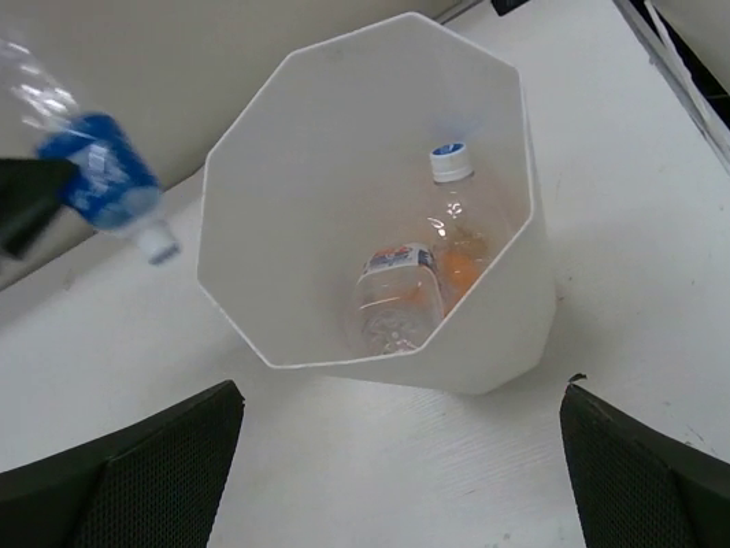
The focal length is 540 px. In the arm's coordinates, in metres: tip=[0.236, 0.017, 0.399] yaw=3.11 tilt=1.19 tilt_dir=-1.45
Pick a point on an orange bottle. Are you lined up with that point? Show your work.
Orange bottle: pixel (462, 259)
Where the gripper would land if lowered vertically: (567, 462)
Gap right in the image ≈ -0.066 m
Gap up in the image ≈ 0.169 m
Image right, in the arm's axes = (cos(yaw), sin(yaw)) = (cos(3.11), sin(3.11)) = (-1.000, 0.032)
Image up, in the arm's axes = (-sin(yaw), cos(yaw)) = (-0.032, -1.000)
Move = gap right × image right + gap up × image up = -0.066 × (-1.000, 0.032) + 0.169 × (-0.032, -1.000) = (0.061, -0.171) m
New position = tip + move = (0.236, 0.017) + (0.061, -0.171) = (0.297, -0.154) m
Length of the move = √(0.061² + (-0.171)²) = 0.182 m
Lined up (within 0.02 m)? 0.182 ≥ 0.02, so no
